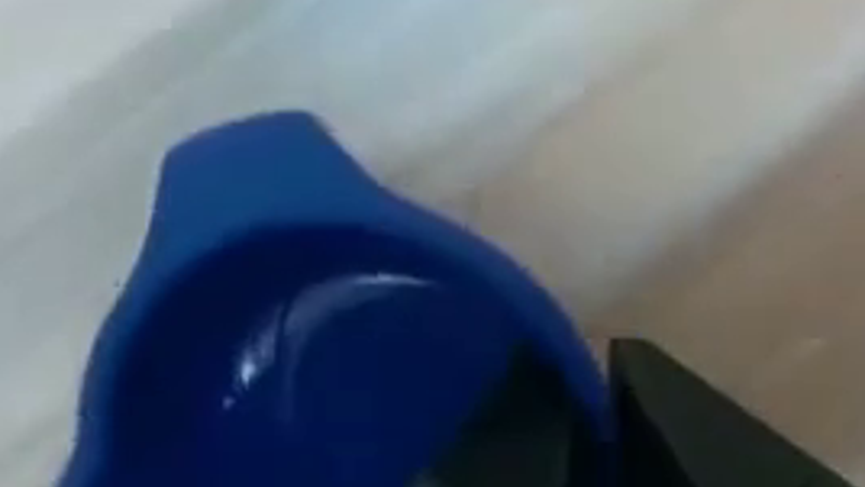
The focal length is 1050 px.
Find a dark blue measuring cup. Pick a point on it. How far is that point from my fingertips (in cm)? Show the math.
Where the fingertips would meet: at (588, 390), depth ~ 11.0 cm
Dark blue measuring cup: at (321, 327), depth ~ 11.7 cm
Ahead = object depth - fingertip depth = 11.7 - 11.0 = 0.7 cm
Right of the fingertips ~ -2.9 cm
Down from the fingertips ~ -0.6 cm
Straight-line distance = sqrt(ahead**2 + right**2 + down**2) = sqrt(0.7**2 + (-2.9)**2 + (-0.6)**2) = 3.0 cm
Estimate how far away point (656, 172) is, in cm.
11.7
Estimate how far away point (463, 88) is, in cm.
11.7
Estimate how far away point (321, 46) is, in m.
0.12
